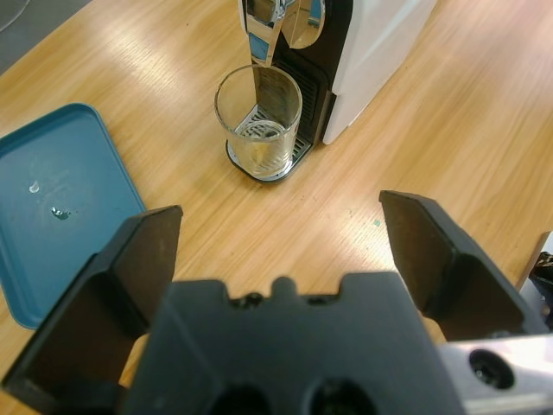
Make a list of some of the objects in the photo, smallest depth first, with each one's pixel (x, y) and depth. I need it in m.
1. white coffee machine: [340, 54], 0.175 m
2. clear glass cup: [258, 108], 0.299 m
3. blue tray: [65, 186], 0.303 m

